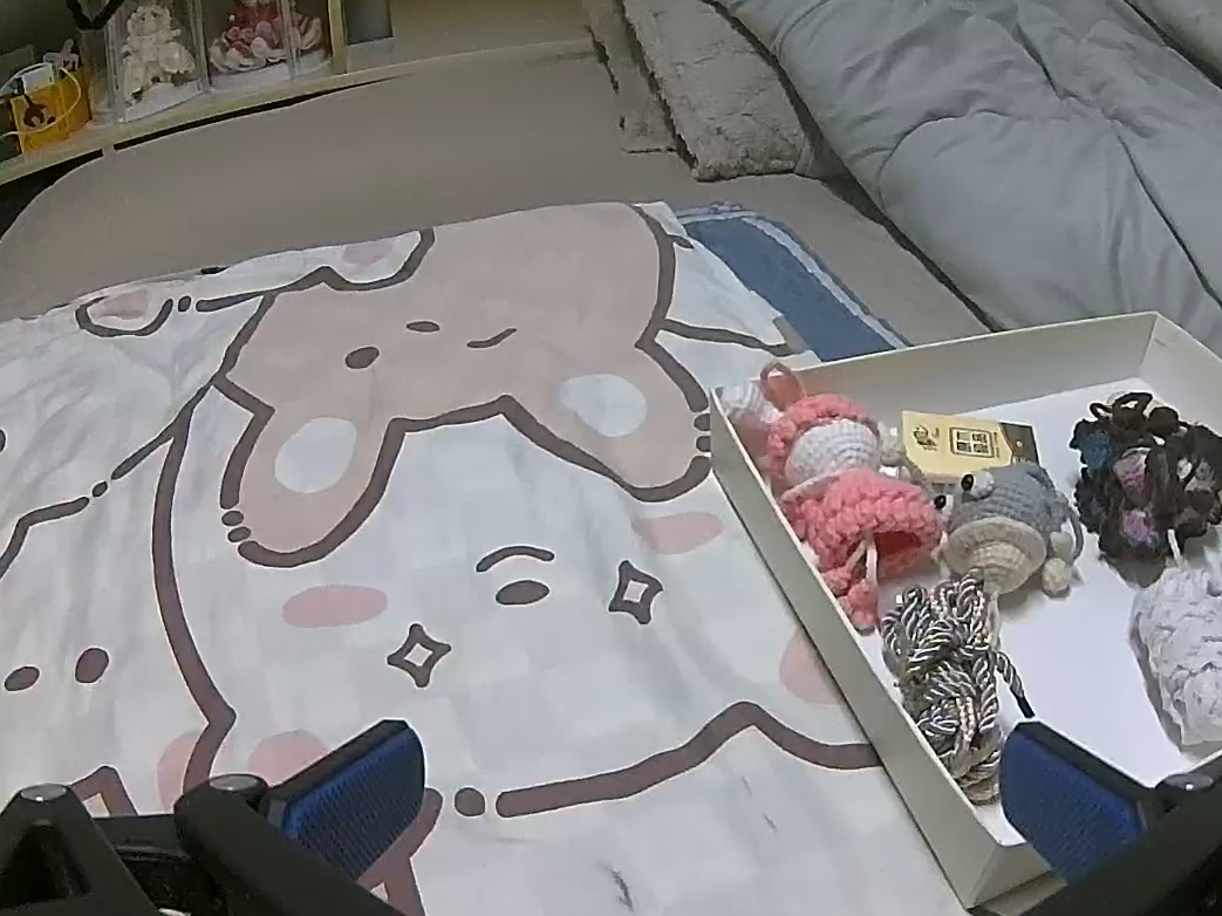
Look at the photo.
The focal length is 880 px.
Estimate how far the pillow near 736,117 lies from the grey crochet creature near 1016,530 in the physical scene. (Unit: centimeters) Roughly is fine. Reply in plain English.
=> The 3D distance between the grey crochet creature near 1016,530 and the pillow near 736,117 comes to 61 cm.
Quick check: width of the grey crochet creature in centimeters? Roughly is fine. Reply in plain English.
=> The real-world width of the grey crochet creature is close to 6 cm.
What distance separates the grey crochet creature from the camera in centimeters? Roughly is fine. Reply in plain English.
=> From the look of it, the grey crochet creature is 36 cm from the camera.
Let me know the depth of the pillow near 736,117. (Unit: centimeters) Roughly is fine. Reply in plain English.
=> The pillow near 736,117 is at a depth of 80 cm.
